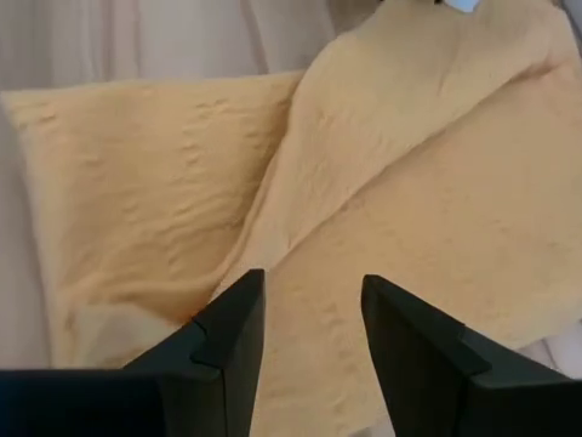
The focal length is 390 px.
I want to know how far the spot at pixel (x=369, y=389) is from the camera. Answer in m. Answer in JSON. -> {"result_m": 0.165}
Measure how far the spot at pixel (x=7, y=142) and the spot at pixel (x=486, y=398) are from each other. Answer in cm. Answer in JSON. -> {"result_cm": 18.7}
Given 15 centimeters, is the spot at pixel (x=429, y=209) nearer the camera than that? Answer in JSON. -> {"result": false}
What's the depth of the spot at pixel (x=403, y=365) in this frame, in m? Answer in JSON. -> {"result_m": 0.080}
